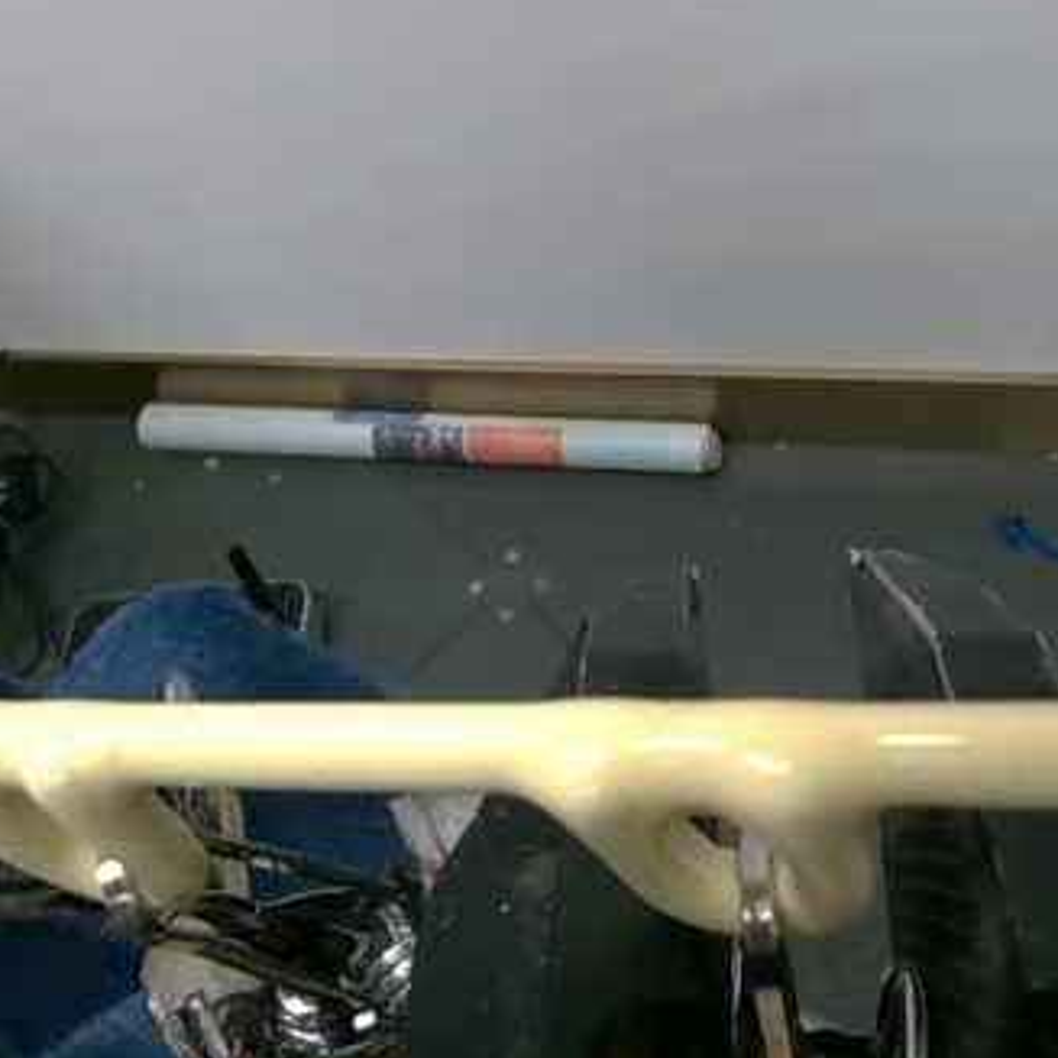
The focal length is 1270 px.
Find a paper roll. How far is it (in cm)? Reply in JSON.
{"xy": [425, 438], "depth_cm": 125.2}
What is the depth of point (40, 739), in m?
0.070
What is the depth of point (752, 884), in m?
0.066
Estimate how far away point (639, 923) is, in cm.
6.3
